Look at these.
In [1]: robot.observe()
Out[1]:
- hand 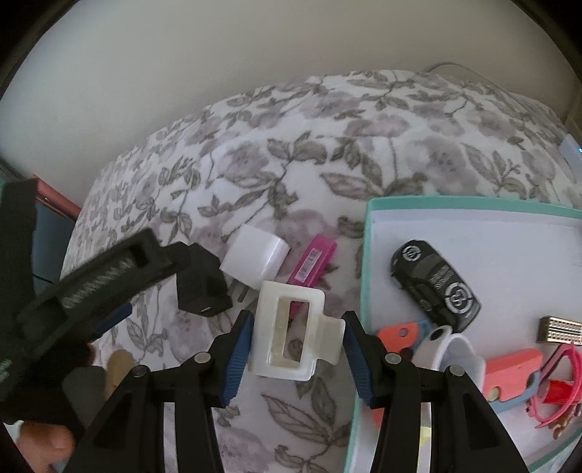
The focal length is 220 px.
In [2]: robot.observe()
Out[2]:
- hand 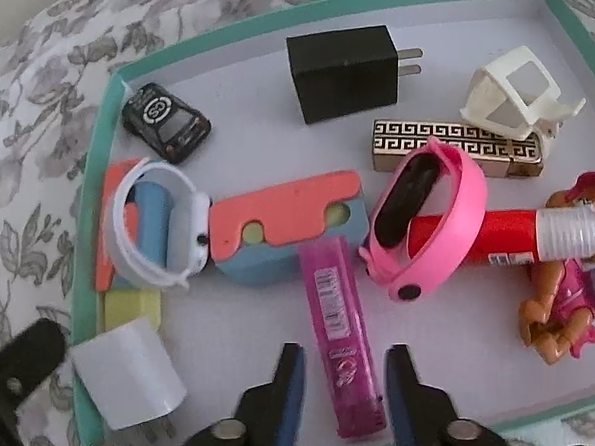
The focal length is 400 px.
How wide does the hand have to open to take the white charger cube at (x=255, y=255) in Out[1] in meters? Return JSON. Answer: {"answer_m": 0.044}
